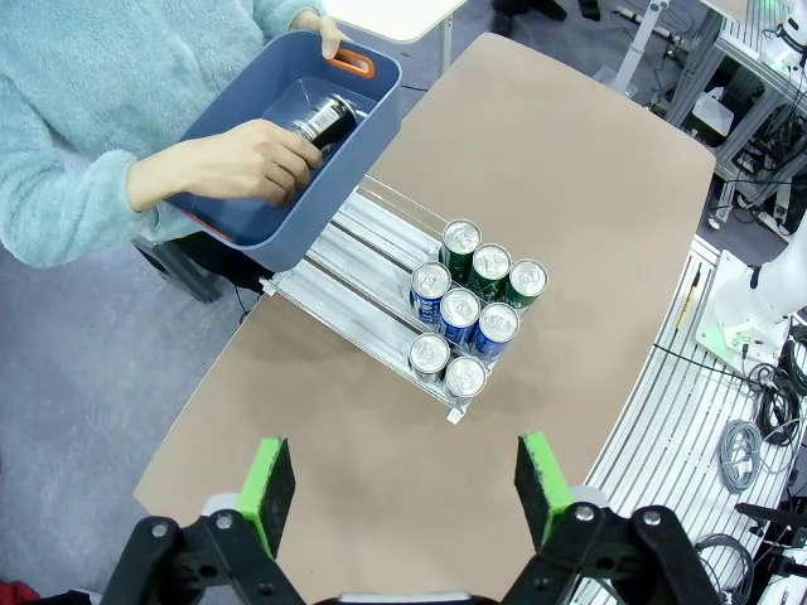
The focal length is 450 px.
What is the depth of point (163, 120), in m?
0.513
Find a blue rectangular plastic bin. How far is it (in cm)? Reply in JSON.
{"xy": [290, 76], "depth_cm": 56.7}
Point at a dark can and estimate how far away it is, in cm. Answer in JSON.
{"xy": [492, 259], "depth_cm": 58.4}
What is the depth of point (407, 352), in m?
0.692
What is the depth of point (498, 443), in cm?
65.4
